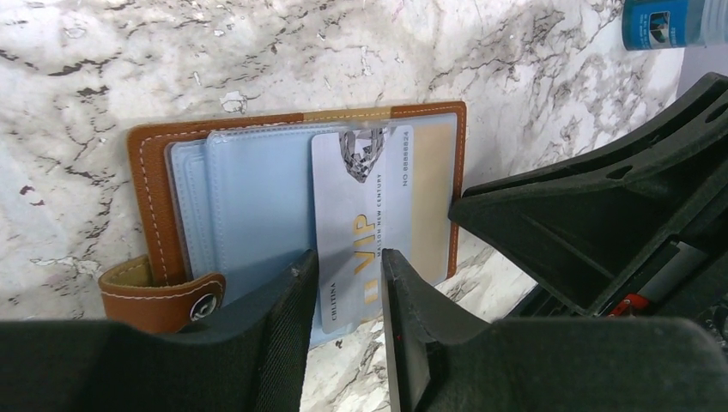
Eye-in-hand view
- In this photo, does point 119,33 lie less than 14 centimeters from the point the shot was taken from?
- yep
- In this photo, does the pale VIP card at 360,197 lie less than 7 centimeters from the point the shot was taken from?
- nope
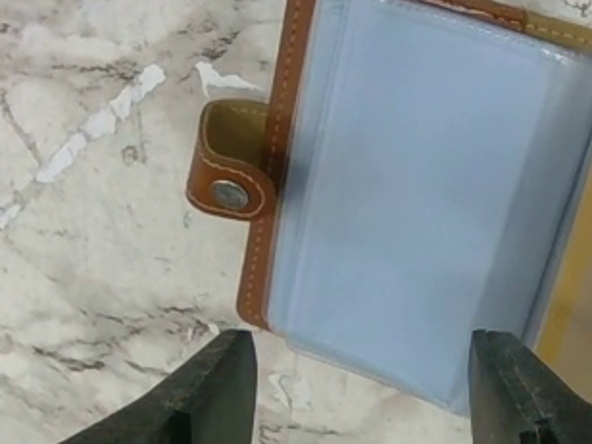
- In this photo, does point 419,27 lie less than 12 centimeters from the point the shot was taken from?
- nope
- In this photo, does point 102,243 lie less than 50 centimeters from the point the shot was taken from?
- yep
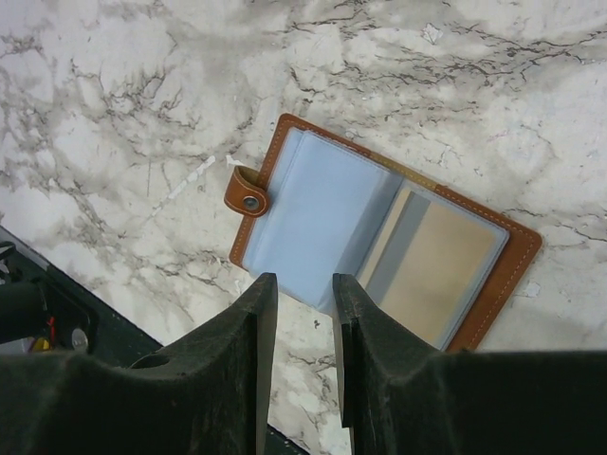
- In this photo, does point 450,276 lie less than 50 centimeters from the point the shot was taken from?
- yep
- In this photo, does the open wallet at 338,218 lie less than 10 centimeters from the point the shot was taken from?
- nope
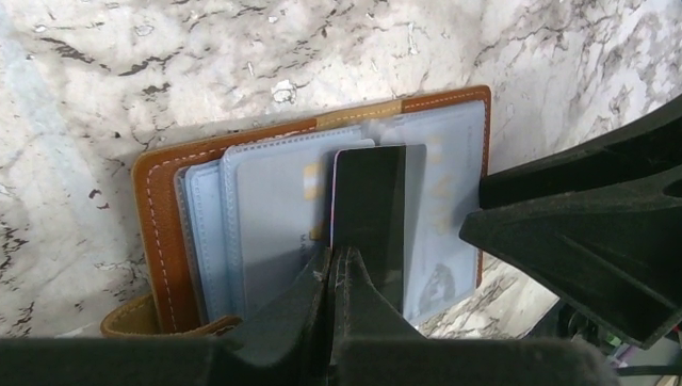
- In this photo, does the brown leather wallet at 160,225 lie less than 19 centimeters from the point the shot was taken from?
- yep
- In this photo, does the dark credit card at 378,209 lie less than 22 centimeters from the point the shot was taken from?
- yep
